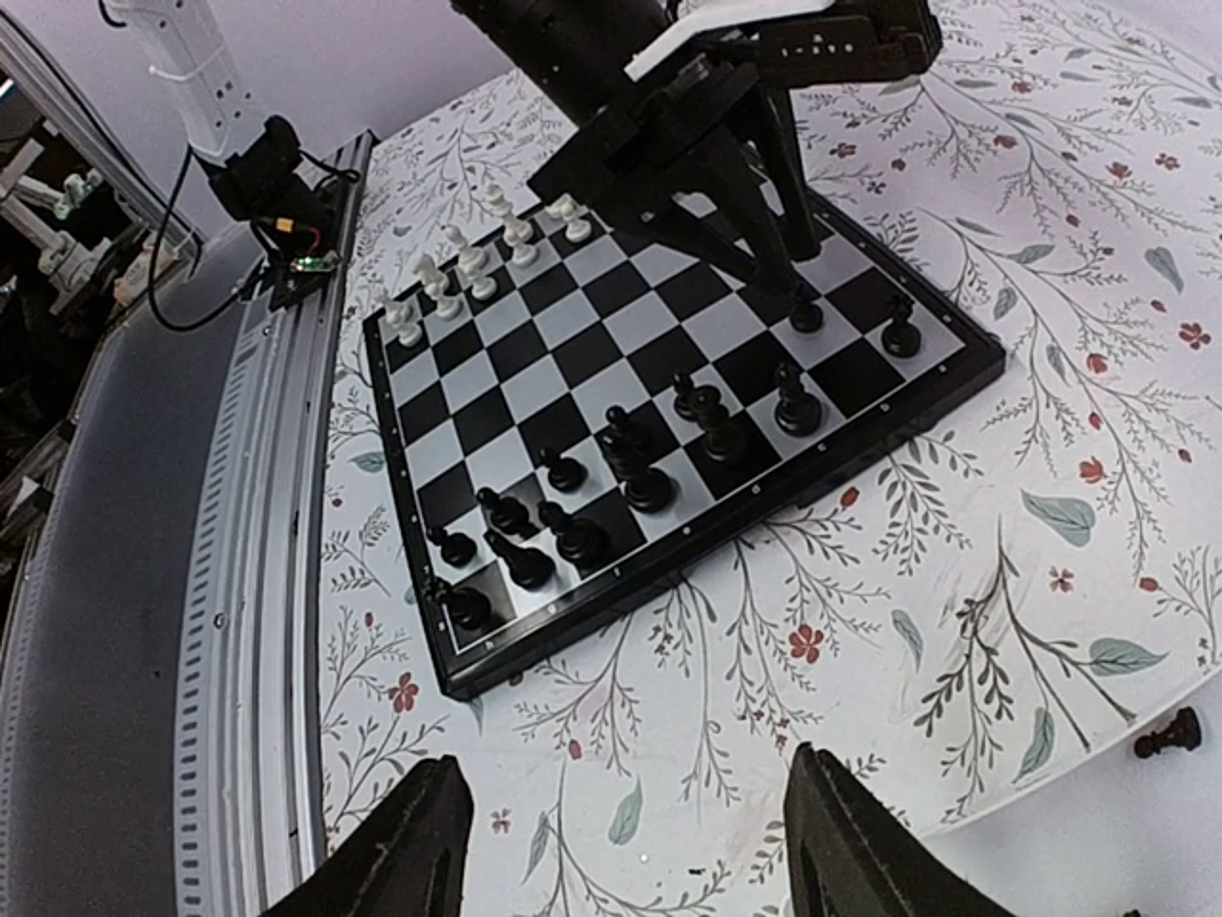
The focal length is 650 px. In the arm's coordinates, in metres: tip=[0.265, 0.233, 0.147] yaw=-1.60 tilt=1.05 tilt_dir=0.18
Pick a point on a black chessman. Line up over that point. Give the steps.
Black chessman: at (799, 411)
Going straight down, the gripper lands at: (762, 803)
Error right in the picture ≈ 0.036 m
Error up in the picture ≈ 0.145 m
Picture right, in the arm's axes = (cos(yaw), sin(yaw)) = (cos(-1.60), sin(-1.60)) = (-0.029, -1.000)
Picture up, in the arm's axes = (-sin(yaw), cos(yaw)) = (1.000, -0.029)
Move = error right · picture right + error up · picture up = 0.036 · (-0.029, -1.000) + 0.145 · (1.000, -0.029) = (0.144, -0.040) m
Target = tip + move = (0.265, 0.233) + (0.144, -0.040) = (0.409, 0.193) m
Distance to move = √(0.144² + (-0.040)²) = 0.149 m
Lined up before the move (within 0.02 m)? 0.149 ≥ 0.02, so no
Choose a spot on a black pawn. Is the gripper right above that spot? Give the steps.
Black pawn: at (531, 568)
Going straight down, the gripper lands at: (762, 803)
Error right in the picture ≈ -0.083 m
Error up in the picture ≈ 0.100 m
Picture right, in the arm's axes = (cos(yaw), sin(yaw)) = (cos(-1.60), sin(-1.60)) = (-0.029, -1.000)
Picture up, in the arm's axes = (-sin(yaw), cos(yaw)) = (1.000, -0.029)
Move = error right · picture right + error up · picture up = -0.083 · (-0.029, -1.000) + 0.100 · (1.000, -0.029) = (0.102, 0.080) m
Target = tip + move = (0.265, 0.233) + (0.102, 0.080) = (0.367, 0.313) m
Distance to move = √(0.102² + 0.080²) = 0.130 m
Lined up (within 0.02 m)? 0.130 ≥ 0.02, so no
